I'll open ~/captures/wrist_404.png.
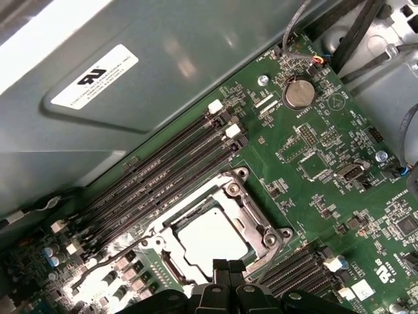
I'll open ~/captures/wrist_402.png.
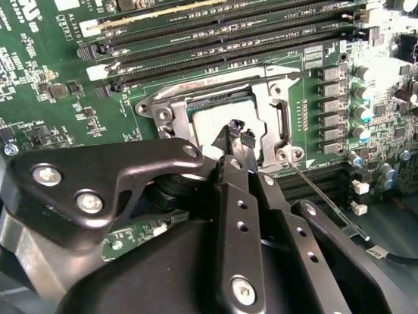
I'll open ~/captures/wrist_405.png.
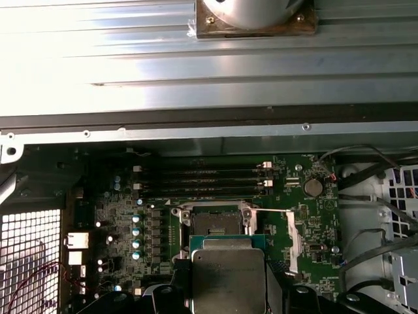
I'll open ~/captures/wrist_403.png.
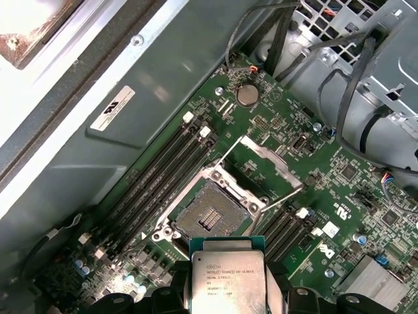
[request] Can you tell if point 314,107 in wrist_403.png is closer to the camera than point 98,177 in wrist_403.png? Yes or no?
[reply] No
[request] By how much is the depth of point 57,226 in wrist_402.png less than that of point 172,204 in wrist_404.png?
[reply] 13.3 centimeters
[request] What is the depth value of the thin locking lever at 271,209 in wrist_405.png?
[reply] 29.9 centimeters
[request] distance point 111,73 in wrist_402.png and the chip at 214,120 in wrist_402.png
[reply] 6.5 centimeters
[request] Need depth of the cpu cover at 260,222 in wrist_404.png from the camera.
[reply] 18.8 centimeters
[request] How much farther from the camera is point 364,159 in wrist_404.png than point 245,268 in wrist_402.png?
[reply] 11.7 centimeters
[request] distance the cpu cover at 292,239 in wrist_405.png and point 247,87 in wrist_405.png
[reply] 19.4 centimeters
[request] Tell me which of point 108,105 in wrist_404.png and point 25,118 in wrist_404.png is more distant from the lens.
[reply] Point 108,105 in wrist_404.png
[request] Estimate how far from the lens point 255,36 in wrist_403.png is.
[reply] 26.7 centimeters
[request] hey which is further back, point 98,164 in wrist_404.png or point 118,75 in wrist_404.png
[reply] Point 98,164 in wrist_404.png
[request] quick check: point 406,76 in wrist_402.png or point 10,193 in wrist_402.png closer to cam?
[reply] Point 10,193 in wrist_402.png
